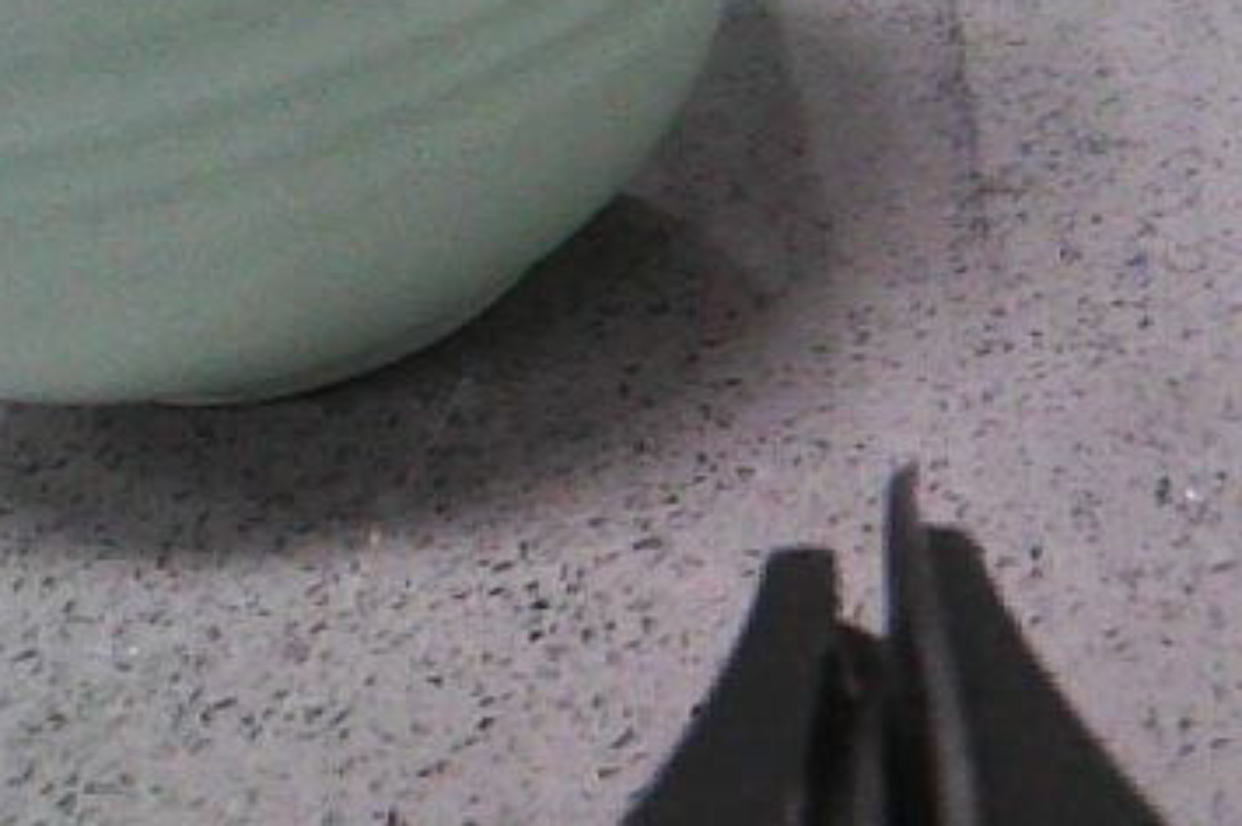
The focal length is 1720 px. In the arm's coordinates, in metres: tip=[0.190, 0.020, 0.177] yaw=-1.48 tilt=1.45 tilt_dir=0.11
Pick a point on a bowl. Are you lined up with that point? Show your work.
Bowl: pixel (225, 1)
Spot straight below the gripper: below the image
Gap right in the image ≈ -0.072 m
Gap up in the image ≈ 0.100 m
Image right, in the arm's axes = (cos(yaw), sin(yaw)) = (cos(-1.48), sin(-1.48)) = (0.091, -0.996)
Image up, in the arm's axes = (-sin(yaw), cos(yaw)) = (0.996, 0.091)
Move = gap right * image right + gap up * image up = -0.072 * (0.091, -0.996) + 0.100 * (0.996, 0.091) = (0.093, 0.081) m
Goal = tip + move = (0.190, 0.020) + (0.093, 0.081) = (0.283, 0.101) m
Length of the move = sqrt(0.093^2 + 0.081^2) = 0.123 m
Lined up (within 0.02 m)? 0.123 >= 0.02, so no
